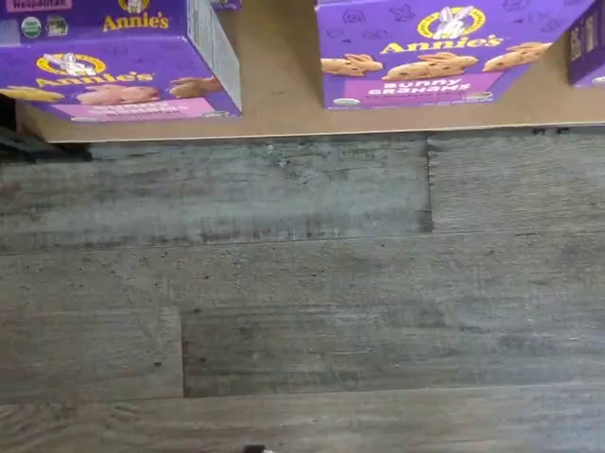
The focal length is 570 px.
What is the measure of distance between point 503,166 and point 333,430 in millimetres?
292

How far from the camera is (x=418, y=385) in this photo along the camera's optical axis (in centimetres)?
52.7

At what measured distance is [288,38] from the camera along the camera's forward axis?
1.548ft

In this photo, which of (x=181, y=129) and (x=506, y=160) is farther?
(x=506, y=160)

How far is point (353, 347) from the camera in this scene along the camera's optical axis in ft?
1.743

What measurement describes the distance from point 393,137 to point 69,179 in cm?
31.3

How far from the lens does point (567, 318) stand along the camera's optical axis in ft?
1.721

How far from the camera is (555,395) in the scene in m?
0.522

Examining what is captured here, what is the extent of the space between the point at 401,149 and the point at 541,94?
5.08 inches

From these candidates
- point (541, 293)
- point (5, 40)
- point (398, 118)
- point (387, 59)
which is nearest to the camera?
point (5, 40)

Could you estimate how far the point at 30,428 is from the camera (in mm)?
543

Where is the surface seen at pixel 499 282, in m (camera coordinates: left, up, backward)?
(-0.174, -0.042, -0.528)

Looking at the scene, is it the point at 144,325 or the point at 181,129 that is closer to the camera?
the point at 181,129

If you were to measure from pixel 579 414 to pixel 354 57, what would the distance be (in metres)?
0.389

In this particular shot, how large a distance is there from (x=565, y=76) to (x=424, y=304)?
0.226 m

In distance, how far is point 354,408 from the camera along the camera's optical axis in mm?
529

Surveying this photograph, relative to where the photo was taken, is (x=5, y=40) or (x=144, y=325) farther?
(x=144, y=325)

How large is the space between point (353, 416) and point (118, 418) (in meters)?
0.220

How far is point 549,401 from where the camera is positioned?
0.522 metres

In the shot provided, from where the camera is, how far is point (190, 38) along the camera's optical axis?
11.07 inches

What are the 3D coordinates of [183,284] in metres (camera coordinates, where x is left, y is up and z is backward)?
(0.120, -0.045, -0.541)

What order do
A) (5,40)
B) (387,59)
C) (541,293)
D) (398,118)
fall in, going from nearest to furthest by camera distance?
(5,40)
(387,59)
(398,118)
(541,293)

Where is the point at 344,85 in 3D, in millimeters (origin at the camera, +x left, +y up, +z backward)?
(-24, 106, -399)
